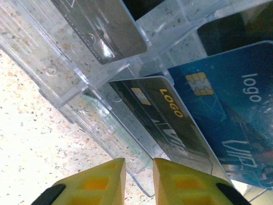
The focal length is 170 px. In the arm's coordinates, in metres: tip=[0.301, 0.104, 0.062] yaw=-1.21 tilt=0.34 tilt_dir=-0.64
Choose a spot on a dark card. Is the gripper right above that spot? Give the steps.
Dark card: at (166, 124)
Spot straight below the gripper: (121, 129)
Error right in the image ≈ 0.013 m
Error up in the image ≈ 0.025 m
Image right, in the arm's axes = (cos(yaw), sin(yaw)) = (cos(-1.21), sin(-1.21)) = (0.353, -0.936)
Image up, in the arm's axes = (-sin(yaw), cos(yaw)) = (0.936, 0.353)
Move = error right × image right + error up × image up = 0.013 × (0.353, -0.936) + 0.025 × (0.936, 0.353) = (0.028, -0.003) m
Target = tip + move = (0.301, 0.104) + (0.028, -0.003) = (0.329, 0.101) m
Distance to move = √(0.028² + (-0.003)²) = 0.028 m
Lined up (within 0.02 m)? 0.028 ≥ 0.02, so no
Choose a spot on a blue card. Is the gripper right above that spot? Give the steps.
Blue card: at (226, 106)
Spot straight below the gripper: (121, 129)
Error right in the image ≈ 0.027 m
Error up in the image ≈ 0.039 m
Image right, in the arm's axes = (cos(yaw), sin(yaw)) = (cos(-1.21), sin(-1.21)) = (0.353, -0.936)
Image up, in the arm's axes = (-sin(yaw), cos(yaw)) = (0.936, 0.353)
Move = error right × image right + error up × image up = 0.027 × (0.353, -0.936) + 0.039 × (0.936, 0.353) = (0.046, -0.012) m
Target = tip + move = (0.301, 0.104) + (0.046, -0.012) = (0.347, 0.092) m
Distance to move = √(0.046² + (-0.012)²) = 0.048 m
Lined up (within 0.02 m)? 0.048 ≥ 0.02, so no
